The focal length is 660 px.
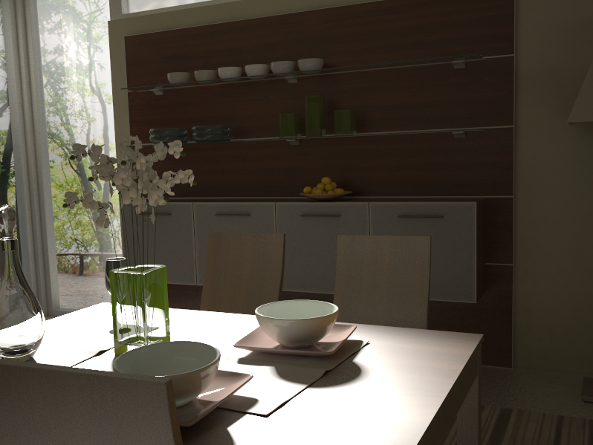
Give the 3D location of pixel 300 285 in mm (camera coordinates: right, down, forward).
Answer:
(25, 398, 4149)

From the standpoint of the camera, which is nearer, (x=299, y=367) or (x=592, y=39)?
(x=299, y=367)

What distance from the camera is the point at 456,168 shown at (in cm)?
402

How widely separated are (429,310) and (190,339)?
251cm

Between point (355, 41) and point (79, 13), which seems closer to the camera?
point (355, 41)

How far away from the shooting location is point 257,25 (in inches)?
176

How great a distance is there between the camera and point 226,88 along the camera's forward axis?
461 centimetres

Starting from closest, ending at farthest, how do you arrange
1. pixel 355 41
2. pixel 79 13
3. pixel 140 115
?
pixel 355 41, pixel 140 115, pixel 79 13

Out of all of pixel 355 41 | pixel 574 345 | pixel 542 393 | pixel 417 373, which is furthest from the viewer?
pixel 355 41

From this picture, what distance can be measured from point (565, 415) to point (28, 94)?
4.69 metres

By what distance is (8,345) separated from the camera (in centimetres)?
171

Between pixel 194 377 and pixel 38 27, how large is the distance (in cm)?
494

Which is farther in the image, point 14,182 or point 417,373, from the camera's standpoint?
point 14,182

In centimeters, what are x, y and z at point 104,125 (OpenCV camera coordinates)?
(-155, -78, 527)

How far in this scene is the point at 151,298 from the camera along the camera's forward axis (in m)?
1.72

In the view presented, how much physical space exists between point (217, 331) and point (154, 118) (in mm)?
3151

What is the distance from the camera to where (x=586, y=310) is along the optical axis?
151 inches

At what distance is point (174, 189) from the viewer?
4.88m

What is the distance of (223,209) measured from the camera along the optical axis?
4.32 m

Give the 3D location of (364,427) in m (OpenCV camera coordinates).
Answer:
(0.13, 0.40, 1.30)

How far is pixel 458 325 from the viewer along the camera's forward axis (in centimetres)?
412

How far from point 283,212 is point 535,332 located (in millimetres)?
1680

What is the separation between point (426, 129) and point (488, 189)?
52 cm
